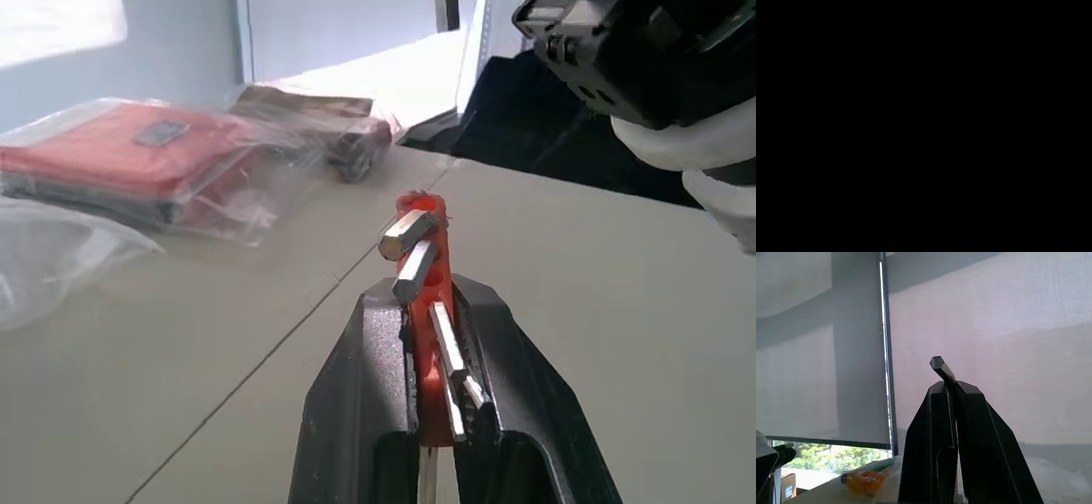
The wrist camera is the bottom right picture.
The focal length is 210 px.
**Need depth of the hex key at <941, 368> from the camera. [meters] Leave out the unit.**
0.081

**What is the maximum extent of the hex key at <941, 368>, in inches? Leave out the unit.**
0.6

